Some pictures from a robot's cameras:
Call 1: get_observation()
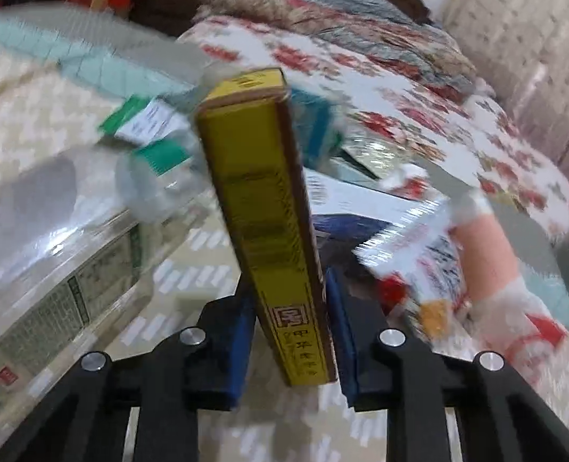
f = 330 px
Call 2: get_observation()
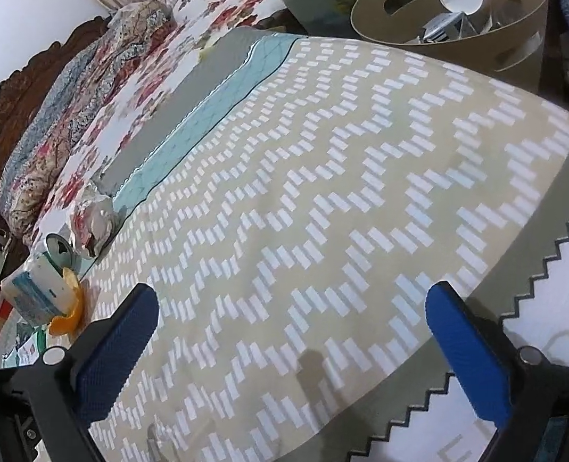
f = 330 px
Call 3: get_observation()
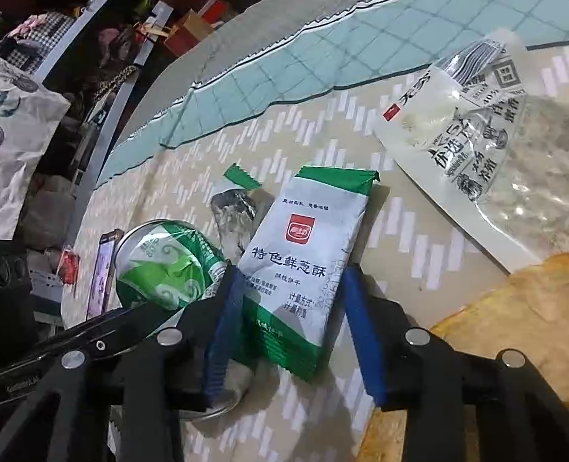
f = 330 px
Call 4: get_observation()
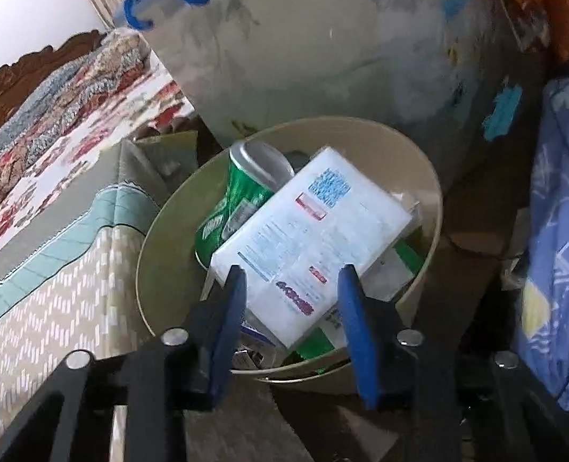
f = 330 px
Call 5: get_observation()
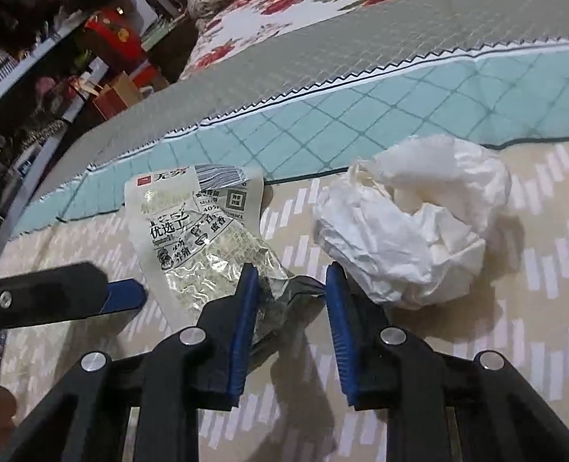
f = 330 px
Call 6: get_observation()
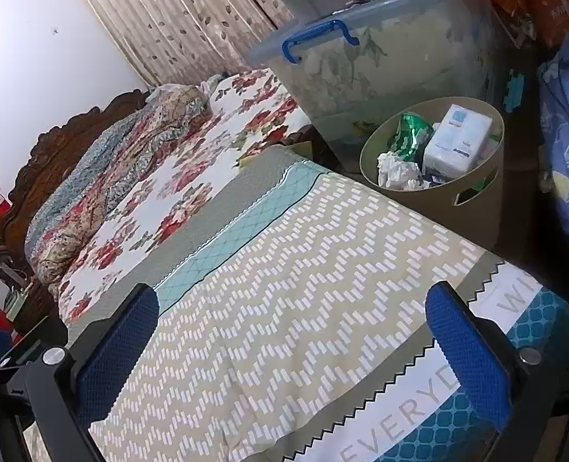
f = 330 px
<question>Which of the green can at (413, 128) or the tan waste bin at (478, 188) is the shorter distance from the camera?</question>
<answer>The tan waste bin</answer>
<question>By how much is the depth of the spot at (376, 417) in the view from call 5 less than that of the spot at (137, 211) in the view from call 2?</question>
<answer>21.7 cm</answer>
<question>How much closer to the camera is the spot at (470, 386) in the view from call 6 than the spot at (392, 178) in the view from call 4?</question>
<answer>15.0 cm</answer>
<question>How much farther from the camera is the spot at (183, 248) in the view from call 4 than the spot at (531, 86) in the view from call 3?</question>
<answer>18.0 cm</answer>
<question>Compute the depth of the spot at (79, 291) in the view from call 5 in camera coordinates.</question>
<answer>Around 10.2 cm</answer>
